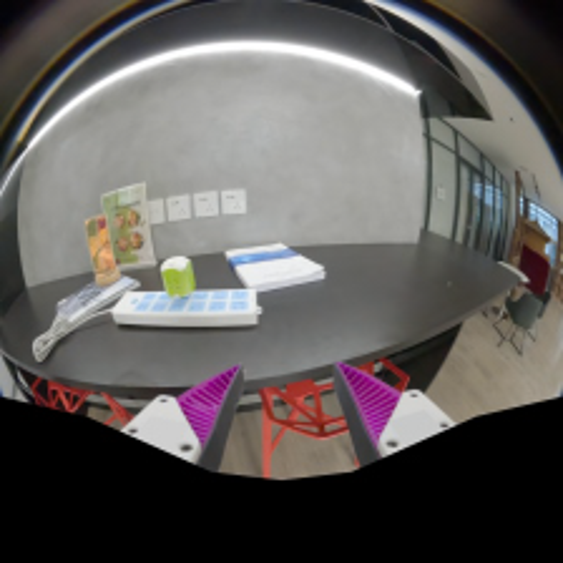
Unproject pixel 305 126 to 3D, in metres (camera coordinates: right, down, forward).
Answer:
(0.091, -0.600, 0.700)

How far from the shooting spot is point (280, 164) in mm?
747

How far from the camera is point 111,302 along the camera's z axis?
1.568ft

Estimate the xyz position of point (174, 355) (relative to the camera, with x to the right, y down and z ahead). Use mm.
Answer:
(-190, 133, 341)

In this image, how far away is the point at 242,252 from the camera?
30.37 inches

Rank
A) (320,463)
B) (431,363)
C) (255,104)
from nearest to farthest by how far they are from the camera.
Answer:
(255,104)
(431,363)
(320,463)

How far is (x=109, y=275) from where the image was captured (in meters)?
0.54

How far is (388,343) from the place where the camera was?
37.0cm

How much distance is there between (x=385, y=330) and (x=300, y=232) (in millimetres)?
580

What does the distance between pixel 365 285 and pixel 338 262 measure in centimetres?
17.5

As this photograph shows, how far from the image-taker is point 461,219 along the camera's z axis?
342.4cm

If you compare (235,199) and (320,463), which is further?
(320,463)

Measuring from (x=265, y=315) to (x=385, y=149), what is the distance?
0.94 meters

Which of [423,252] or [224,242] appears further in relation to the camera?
[423,252]

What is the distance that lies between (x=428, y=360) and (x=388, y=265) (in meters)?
0.50

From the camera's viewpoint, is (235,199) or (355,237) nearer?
(235,199)

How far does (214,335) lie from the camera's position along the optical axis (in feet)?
1.31

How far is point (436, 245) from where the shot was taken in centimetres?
104.8

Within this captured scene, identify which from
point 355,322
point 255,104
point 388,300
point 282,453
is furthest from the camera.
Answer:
point 282,453

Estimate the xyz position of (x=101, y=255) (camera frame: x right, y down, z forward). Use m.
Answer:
(-0.572, -0.082, 0.515)

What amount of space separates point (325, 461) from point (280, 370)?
1.04 metres

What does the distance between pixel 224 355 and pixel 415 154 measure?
4.076 ft

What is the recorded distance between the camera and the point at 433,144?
264.4cm
